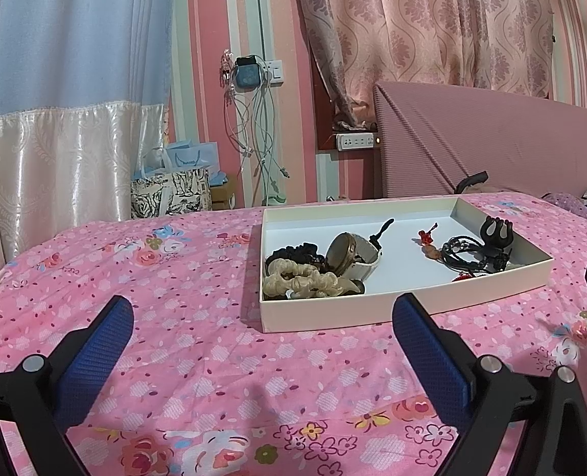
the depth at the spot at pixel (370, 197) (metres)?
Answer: 1.271 metres from the camera.
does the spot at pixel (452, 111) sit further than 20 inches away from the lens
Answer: yes
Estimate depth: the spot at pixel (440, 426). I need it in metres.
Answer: Its depth is about 0.158 metres.
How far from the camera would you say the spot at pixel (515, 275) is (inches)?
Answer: Roughly 10.4 inches from the viewpoint.
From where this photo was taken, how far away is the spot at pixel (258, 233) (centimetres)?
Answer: 46.4 centimetres, roughly.
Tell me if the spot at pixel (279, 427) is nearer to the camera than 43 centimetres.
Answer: yes
